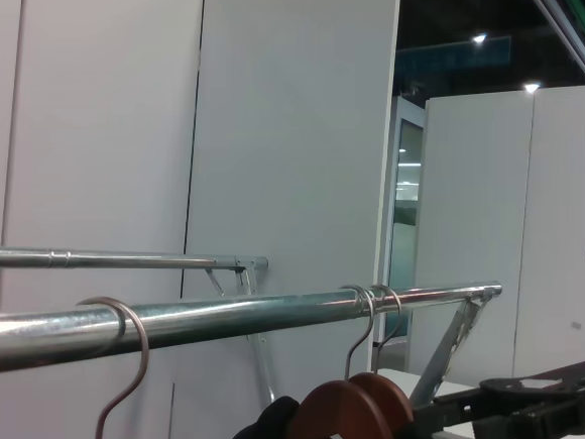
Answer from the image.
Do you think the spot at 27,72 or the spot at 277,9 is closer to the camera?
The spot at 27,72 is closer to the camera.
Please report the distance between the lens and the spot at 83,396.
I'd say 105.9 centimetres.
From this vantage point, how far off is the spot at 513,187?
Maybe 223.5 centimetres.
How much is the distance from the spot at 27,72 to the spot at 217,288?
Approximately 45.8 centimetres.
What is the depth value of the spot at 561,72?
About 512.0 centimetres from the camera.
